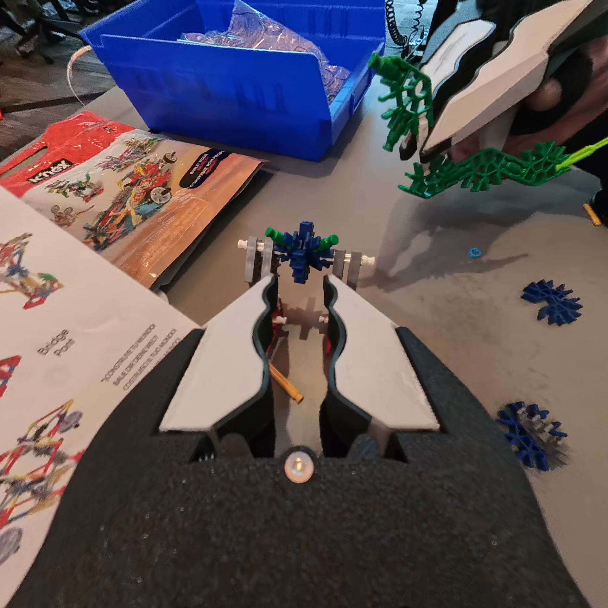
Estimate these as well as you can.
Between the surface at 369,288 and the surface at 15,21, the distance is 4348 mm.
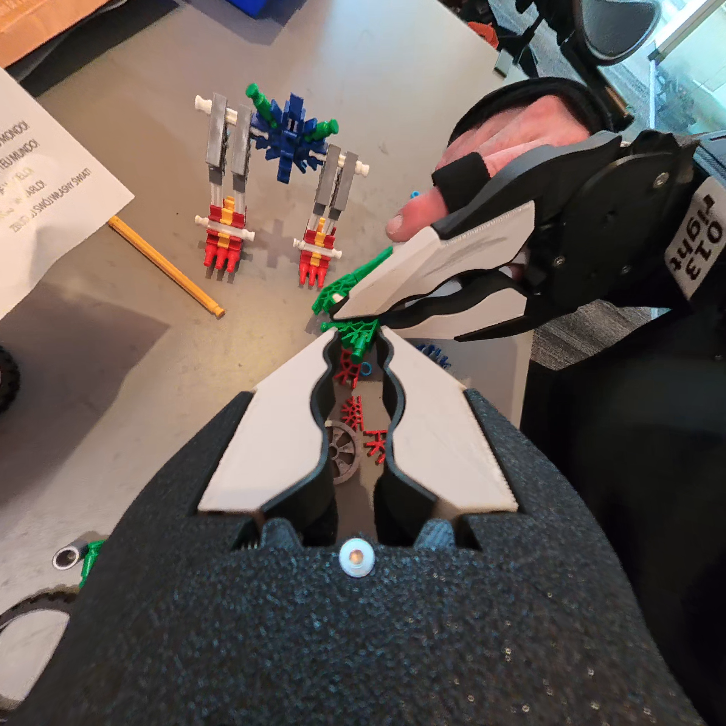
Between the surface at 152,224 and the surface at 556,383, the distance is 391 mm.
